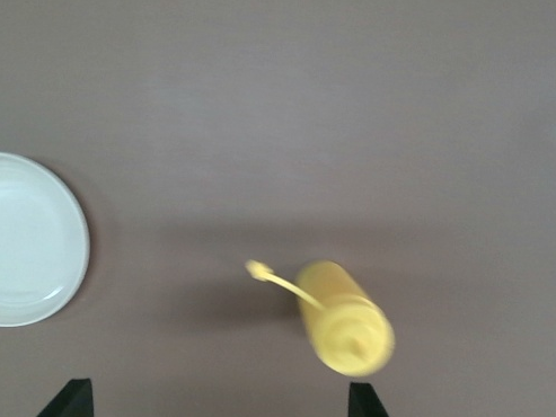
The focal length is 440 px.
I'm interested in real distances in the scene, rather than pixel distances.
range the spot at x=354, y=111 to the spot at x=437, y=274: 21.5 cm
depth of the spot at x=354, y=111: 50.0 cm
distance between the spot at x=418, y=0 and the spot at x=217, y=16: 22.0 cm
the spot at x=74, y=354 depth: 50.9 cm
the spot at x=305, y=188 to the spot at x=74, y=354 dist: 34.3 cm
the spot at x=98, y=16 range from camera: 47.5 cm
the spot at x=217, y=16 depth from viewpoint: 48.2 cm
